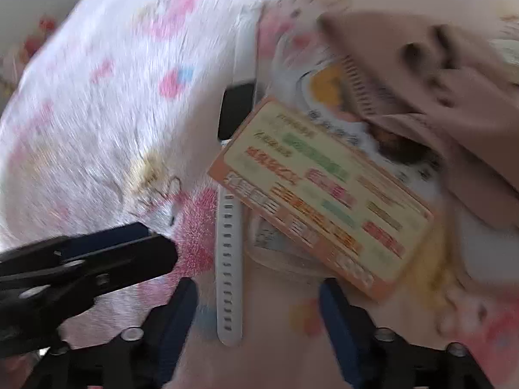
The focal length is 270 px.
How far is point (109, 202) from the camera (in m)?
0.150
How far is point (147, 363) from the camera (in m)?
0.069
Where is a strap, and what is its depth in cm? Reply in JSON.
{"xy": [228, 255], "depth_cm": 12.0}
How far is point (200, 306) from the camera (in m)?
0.121
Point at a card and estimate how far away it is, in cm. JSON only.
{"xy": [326, 199], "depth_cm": 10.8}
